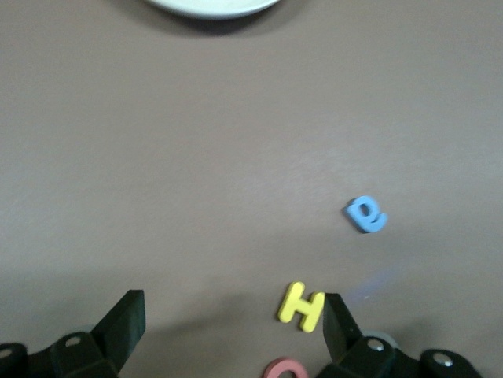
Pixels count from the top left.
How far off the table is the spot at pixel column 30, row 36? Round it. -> Its height is 0 cm.
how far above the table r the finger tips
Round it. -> The drop is 7 cm.
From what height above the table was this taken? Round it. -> The camera is at 24 cm.
